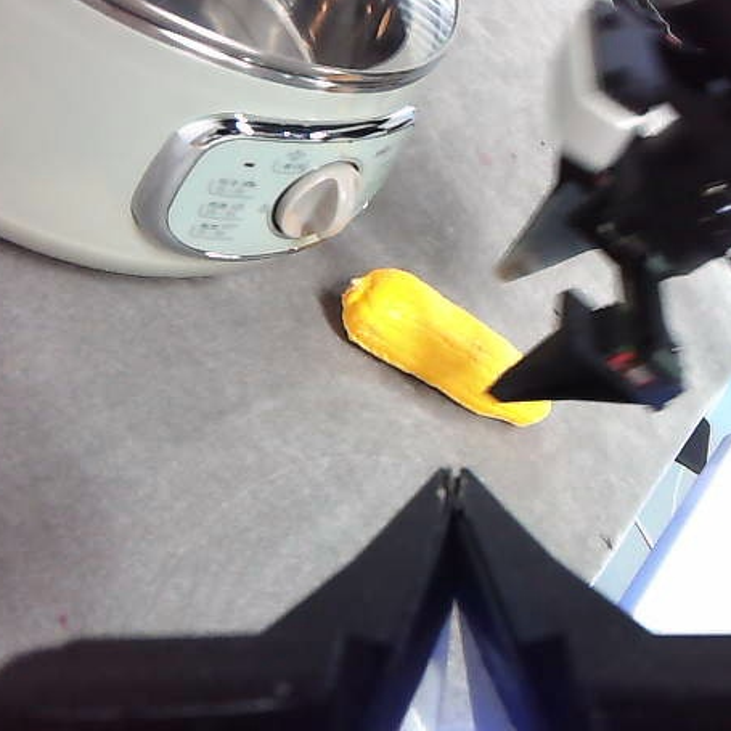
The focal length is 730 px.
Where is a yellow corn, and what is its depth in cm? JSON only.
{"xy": [399, 317], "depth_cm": 37.0}
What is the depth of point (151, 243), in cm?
28.1
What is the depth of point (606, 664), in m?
0.054
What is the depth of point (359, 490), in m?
0.341
